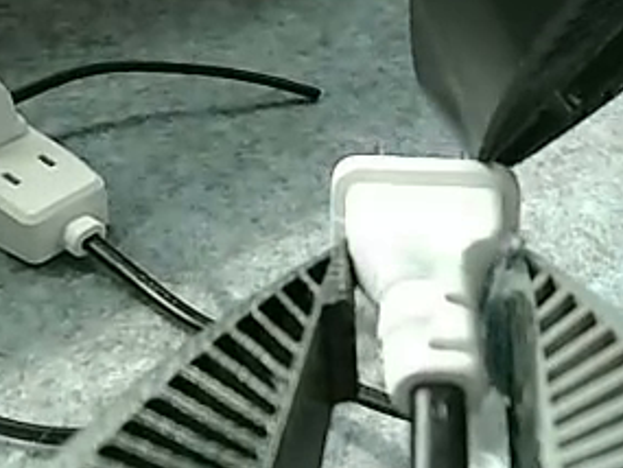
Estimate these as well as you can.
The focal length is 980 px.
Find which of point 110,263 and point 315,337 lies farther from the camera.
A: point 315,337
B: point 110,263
B
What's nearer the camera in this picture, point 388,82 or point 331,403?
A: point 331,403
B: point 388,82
A
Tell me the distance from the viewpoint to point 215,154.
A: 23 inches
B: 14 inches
B
